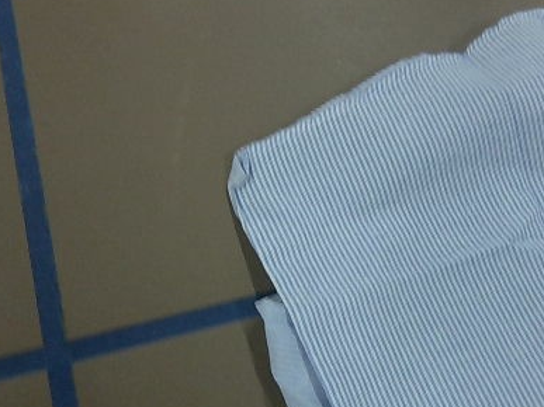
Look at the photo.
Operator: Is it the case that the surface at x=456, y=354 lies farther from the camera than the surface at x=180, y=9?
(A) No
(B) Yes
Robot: A
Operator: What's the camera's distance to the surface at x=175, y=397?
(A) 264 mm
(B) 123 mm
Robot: A
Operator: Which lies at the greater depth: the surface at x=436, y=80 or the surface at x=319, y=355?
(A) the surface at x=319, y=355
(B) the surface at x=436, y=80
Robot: B
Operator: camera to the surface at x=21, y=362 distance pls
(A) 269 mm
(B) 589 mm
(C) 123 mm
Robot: A
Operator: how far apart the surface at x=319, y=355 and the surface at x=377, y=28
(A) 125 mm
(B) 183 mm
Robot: B
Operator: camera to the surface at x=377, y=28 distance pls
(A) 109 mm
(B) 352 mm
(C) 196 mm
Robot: B
